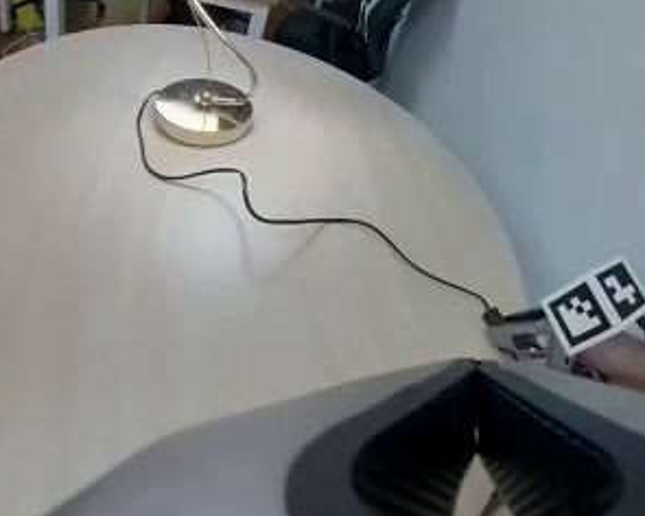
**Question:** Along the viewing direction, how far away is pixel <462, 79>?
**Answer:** It's about 1.059 m away.

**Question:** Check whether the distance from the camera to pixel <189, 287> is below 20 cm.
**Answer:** no

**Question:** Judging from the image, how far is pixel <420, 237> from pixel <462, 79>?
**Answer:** About 0.932 m apart.

